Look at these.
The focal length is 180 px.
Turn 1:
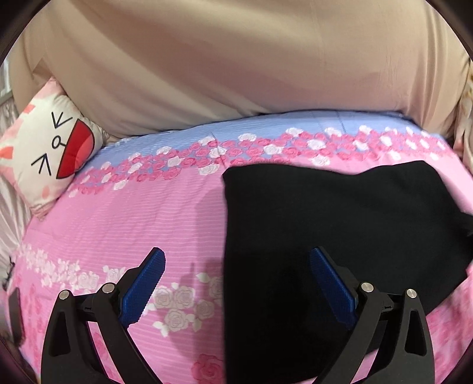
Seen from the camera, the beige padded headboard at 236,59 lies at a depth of 0.28m.
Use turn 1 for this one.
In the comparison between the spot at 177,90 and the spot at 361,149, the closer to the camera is the spot at 361,149.
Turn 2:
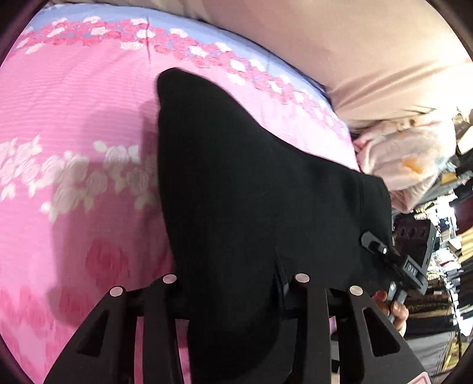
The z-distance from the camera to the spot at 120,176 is 0.14m.
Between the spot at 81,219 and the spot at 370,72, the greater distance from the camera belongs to the spot at 370,72.
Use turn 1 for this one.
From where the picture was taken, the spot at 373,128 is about 0.35m away.
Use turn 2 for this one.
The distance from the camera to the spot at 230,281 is 0.09m.
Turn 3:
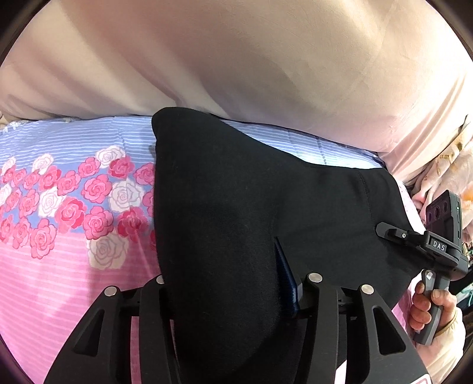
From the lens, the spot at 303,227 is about 0.16m away.
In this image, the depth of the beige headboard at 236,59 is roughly 0.15m.
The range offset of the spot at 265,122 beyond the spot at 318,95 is 0.08m.
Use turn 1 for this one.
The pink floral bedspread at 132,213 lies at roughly 0.27m from the camera.
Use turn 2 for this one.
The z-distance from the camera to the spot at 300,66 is 0.40m.
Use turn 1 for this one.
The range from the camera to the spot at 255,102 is 0.39m.
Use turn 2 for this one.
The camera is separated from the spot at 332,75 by 0.41m.
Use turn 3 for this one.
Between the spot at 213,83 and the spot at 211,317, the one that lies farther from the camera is the spot at 213,83.
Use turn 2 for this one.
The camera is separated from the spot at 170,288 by 0.08m.
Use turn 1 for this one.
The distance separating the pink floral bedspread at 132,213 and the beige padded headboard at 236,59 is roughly 0.34m.
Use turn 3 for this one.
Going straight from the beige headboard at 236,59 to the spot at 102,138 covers 0.19m.
